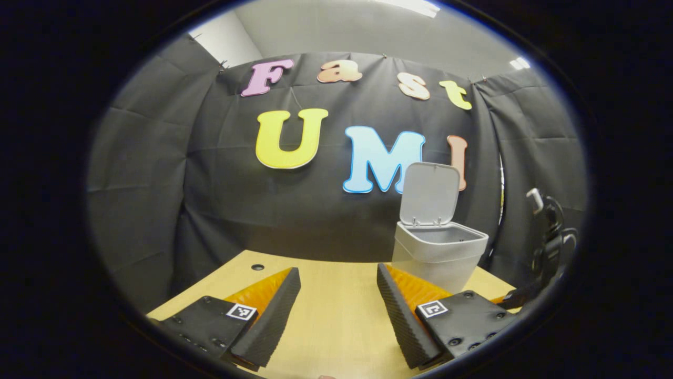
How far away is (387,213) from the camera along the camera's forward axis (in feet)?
2.368

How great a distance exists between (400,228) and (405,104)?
753 mm

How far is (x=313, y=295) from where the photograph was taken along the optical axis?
441 millimetres

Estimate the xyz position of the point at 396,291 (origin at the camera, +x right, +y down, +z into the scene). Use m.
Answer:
(0.041, 0.074, 0.088)

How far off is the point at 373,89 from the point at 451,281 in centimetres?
100.9

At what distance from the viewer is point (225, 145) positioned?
682mm

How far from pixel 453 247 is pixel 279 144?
2.502ft

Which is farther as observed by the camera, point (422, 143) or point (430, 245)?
point (422, 143)

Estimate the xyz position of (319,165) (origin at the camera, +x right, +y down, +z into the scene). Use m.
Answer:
(-0.065, -0.135, 0.706)

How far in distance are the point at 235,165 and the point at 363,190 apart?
60.7 cm

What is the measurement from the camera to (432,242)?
0.479 m

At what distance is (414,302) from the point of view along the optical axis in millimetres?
71

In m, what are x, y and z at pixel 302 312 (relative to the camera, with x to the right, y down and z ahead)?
(-0.091, 0.373, 0.345)

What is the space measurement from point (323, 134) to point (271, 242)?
60.8 centimetres

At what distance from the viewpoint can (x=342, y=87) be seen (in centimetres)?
74.0

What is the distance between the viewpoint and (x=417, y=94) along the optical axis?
755 millimetres

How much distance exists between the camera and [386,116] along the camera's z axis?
2.431 ft

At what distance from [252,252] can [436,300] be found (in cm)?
81.3

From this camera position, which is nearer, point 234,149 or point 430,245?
point 430,245

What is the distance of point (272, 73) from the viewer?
73.4 centimetres
